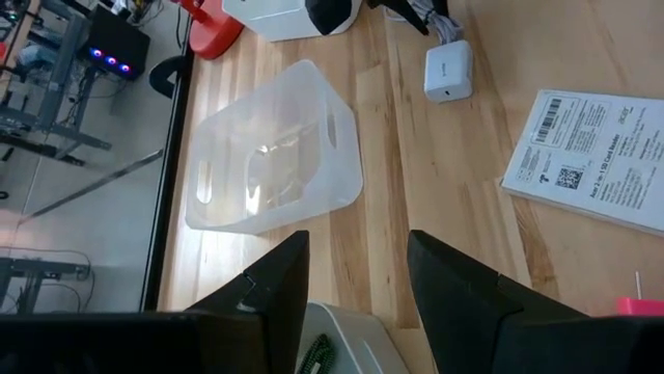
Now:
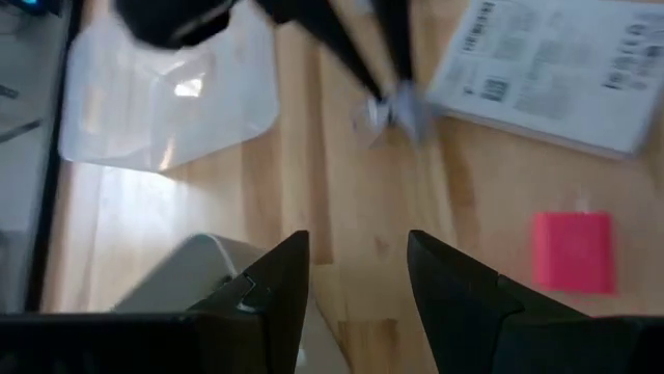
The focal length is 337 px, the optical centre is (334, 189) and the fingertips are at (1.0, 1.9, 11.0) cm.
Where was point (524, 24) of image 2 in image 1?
[594, 120]
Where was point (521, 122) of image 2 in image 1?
[597, 209]
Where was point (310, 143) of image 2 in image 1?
[393, 215]
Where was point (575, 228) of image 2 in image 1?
out of view
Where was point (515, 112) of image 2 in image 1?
[591, 200]
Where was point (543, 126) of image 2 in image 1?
[620, 213]
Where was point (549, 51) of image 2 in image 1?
[622, 145]
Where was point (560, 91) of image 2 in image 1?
[637, 183]
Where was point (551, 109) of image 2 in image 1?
[628, 199]
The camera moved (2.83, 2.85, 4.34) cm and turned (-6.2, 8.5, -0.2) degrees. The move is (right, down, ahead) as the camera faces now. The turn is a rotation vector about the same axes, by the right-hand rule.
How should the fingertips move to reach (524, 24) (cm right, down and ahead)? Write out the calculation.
Match in image 1: (594, 120)
Lens distortion: small
With the camera's turn undone = (594, 120) rotated by (6.2, -8.5, 0.2) degrees = (528, 90)
Disparity in y = 90 - 24 = 66 px
Pixels from centre = 90 - 189 = -99 px
Depth = (focal length · move down - pixels from centre · move ahead) / disparity = (337 · 2.85 - (-99) · 4.34) / 66 = (960.45 - (-429.66)) / 66 = 1390.11 / 66 = 21.1 cm
Right of the camera ≈ 12.1 cm
Down from the camera ≈ -10.5 cm
From the fingertips = (right, down, depth) - fingertips = (12.1, -10.5, 21.1) - (1.0, 1.9, 11.0) = (11.1, -12.4, 10.1) cm
Between the fingers? no
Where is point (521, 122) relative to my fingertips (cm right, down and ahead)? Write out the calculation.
Match in image 1: (597, 209)
Lens distortion: small
With the camera's turn undone = (597, 209) rotated by (6.2, -8.5, 0.2) degrees = (524, 173)
Disparity in y = 173 - 122 = 51 px
Pixels from centre = 173 - 189 = -16 px
Depth = (focal length · move down - pixels from centre · move ahead) / disparity = (337 · 2.85 - (-16) · 4.34) / 51 = (960.45 - (-69.44)) / 51 = 1029.89 / 51 = 20.2 cm
Right of the camera = (x - centre x) · depth / focal length = (521 - 334) · 20.2 / 337 = 11.2 cm
Down from the camera = (y - centre y) · depth / focal length = (122 - 189) · 20.2 / 337 = -4.0 cm
From the fingertips = (right, down, depth) - fingertips = (11.2, -4.0, 20.2) - (1.0, 1.9, 11.0) = (10.2, -5.9, 9.2) cm
Between the fingers? no
